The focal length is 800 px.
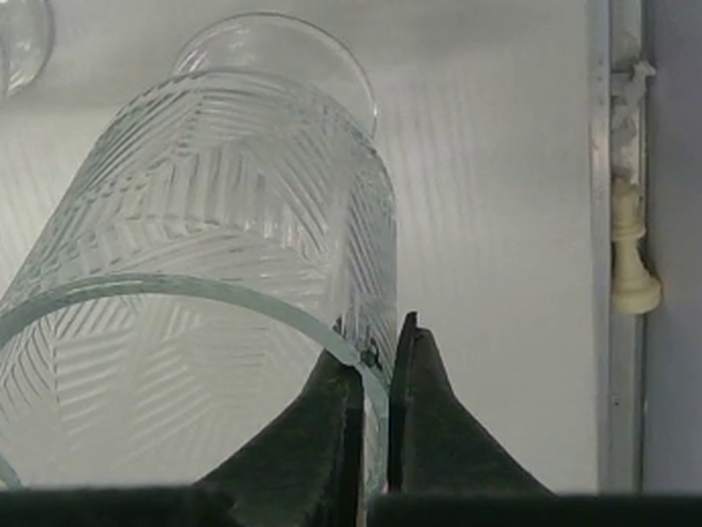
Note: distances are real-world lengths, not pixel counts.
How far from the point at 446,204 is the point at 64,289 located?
0.603 feet

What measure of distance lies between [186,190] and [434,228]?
0.168 metres

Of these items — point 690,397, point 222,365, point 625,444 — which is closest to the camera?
point 222,365

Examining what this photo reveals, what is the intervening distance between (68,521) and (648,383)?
36.8cm

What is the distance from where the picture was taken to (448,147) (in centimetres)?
27.7

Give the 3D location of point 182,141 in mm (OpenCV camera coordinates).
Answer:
(-30, -22, 144)

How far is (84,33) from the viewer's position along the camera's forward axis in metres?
0.263

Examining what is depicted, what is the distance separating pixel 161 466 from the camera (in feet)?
0.544

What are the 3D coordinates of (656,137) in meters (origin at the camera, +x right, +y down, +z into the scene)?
(0.119, -0.049, 0.301)

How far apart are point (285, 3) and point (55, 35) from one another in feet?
0.247

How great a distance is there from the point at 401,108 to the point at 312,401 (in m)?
0.181

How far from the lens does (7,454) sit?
143 millimetres

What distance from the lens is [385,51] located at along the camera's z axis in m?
0.262

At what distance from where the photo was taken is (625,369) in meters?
0.345

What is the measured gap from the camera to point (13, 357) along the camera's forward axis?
13.8 cm

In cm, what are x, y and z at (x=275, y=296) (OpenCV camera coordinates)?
(-1.1, 0.5, 12.0)

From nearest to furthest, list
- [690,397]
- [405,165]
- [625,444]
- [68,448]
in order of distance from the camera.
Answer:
[68,448]
[405,165]
[690,397]
[625,444]

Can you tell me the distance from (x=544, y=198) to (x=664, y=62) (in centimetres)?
6.6

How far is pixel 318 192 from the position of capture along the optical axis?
0.143m

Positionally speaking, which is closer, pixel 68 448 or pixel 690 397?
pixel 68 448

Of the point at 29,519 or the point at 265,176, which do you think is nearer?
the point at 29,519

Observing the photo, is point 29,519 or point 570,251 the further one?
point 570,251

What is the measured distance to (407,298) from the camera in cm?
30.4
